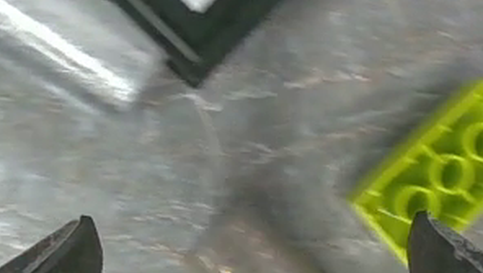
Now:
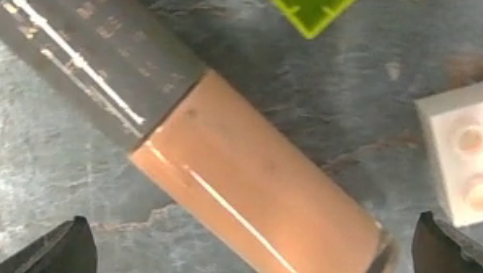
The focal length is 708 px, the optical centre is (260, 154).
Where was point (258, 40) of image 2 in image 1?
[362, 269]
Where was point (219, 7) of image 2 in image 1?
[333, 245]
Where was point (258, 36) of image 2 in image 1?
[362, 267]
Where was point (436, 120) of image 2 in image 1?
out of view
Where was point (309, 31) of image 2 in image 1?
hidden
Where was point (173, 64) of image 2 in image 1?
out of view
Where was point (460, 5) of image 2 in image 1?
out of view
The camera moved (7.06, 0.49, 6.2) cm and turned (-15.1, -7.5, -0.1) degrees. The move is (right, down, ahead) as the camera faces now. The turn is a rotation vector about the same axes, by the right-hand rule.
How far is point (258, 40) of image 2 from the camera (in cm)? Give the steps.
In image 1: (362, 269)
Lens distortion: small
Corrected for the turn = (362, 269) rotated by (15.1, 7.5, 0.1) degrees = (458, 82)
Parallax in x = 458 - 258 = 200 px
Pixels from centre = 458 - 260 = 198 px
Depth = (focal length * move right - pixels from centre * move ahead) / parallax = (708 * 7.06 - 198 * 6.2) / 200 = (4998.48 - 1227.6) / 200 = 3770.88 / 200 = 18.9 cm
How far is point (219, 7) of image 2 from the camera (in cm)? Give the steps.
In image 1: (333, 245)
Lens distortion: small
Corrected for the turn = (333, 245) rotated by (15.1, 7.5, 0.1) degrees = (429, 57)
Parallax in x = 429 - 219 = 210 px
Pixels from centre = 429 - 260 = 169 px
Depth = (focal length * move right - pixels from centre * move ahead) / parallax = (708 * 7.06 - 169 * 6.2) / 210 = (4998.48 - 1047.8) / 210 = 3950.68 / 210 = 18.8 cm
